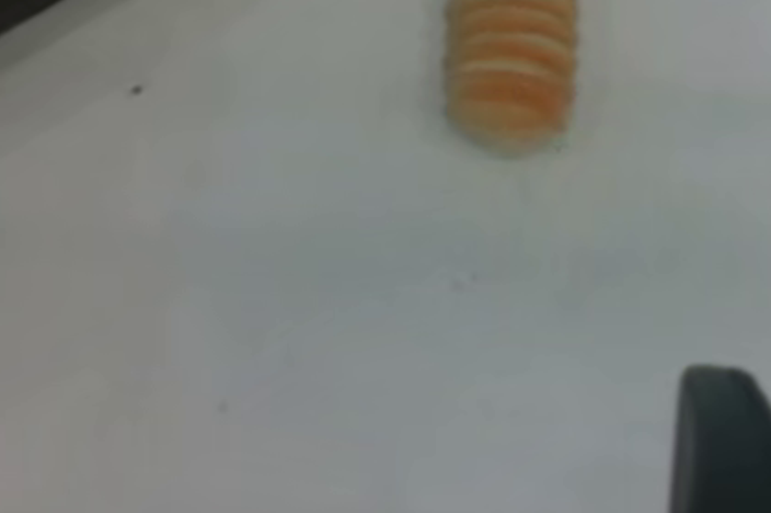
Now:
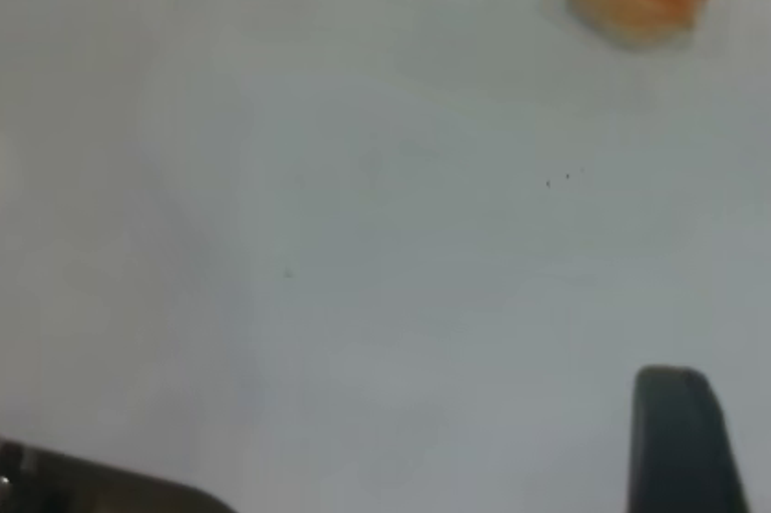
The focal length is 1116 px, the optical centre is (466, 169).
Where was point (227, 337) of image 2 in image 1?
[172, 472]
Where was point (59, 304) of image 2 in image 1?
[4, 467]
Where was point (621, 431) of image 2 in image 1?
[557, 498]
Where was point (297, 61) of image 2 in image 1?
[212, 210]
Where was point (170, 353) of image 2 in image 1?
[117, 497]
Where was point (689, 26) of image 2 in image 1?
[561, 128]
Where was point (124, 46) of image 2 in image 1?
[47, 221]
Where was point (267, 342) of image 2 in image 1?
[211, 471]
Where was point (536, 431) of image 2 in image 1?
[478, 511]
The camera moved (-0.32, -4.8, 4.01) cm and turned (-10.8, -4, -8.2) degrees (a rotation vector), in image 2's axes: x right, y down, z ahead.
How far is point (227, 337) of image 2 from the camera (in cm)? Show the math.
Same point in image 1: (172, 472)
Lens distortion: small
With the camera's turn undone = (172, 472) rotated by (10.8, 4, 8.2) degrees = (238, 215)
Disparity in y = 215 - 337 = -122 px
Pixels from centre = 215 - 169 = 46 px
Depth = (focal length × move down - pixels from centre × move ahead) / disparity = (1116 × (-4.8) - 46 × 4.01) / (-122) = (-5356.8 - 184.46) / (-122) = -5541.26 / (-122) = 45.4 cm
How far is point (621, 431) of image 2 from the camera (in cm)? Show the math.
Same point in image 1: (557, 498)
Lens distortion: small
With the camera's turn undone = (557, 498) rotated by (10.8, 4, 8.2) degrees = (599, 296)
Disparity in y = 296 - 431 = -135 px
Pixels from centre = 296 - 169 = 127 px
Depth = (focal length × move down - pixels from centre × move ahead) / disparity = (1116 × (-4.8) - 127 × 4.01) / (-135) = (-5356.8 - 509.27) / (-135) = -5866.07 / (-135) = 43.5 cm
